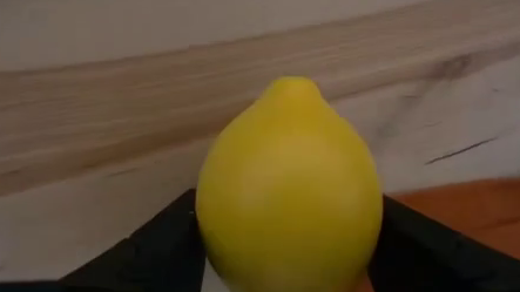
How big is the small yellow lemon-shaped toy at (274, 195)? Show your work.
Physical size ≈ 4.5 cm
Opposite edges: (219, 136), (356, 282)
Apparent size = √((356 - 219)² + (282 - 136)²) = 200 px
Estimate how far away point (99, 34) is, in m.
0.097
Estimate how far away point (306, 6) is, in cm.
10.8
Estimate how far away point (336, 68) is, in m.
0.111
